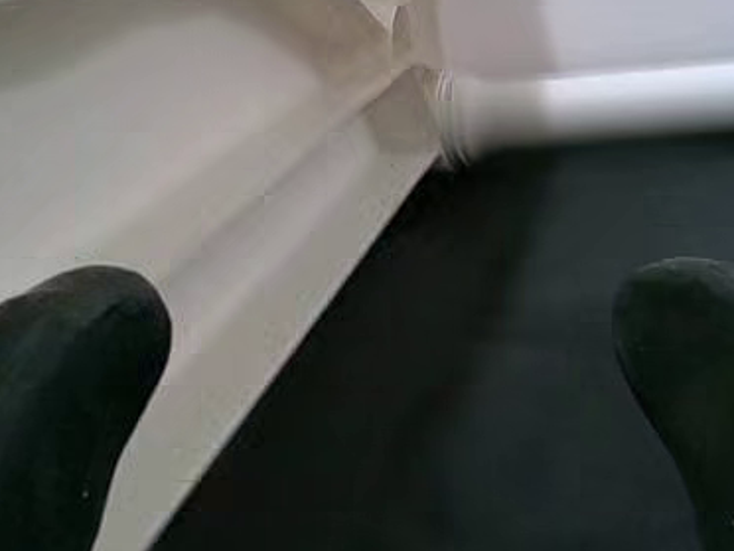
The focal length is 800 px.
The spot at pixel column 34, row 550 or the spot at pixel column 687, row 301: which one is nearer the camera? the spot at pixel column 34, row 550
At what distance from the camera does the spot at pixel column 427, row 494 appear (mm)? 253mm
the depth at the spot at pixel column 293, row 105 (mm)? 313mm
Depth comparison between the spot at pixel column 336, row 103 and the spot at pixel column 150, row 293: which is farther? the spot at pixel column 336, row 103
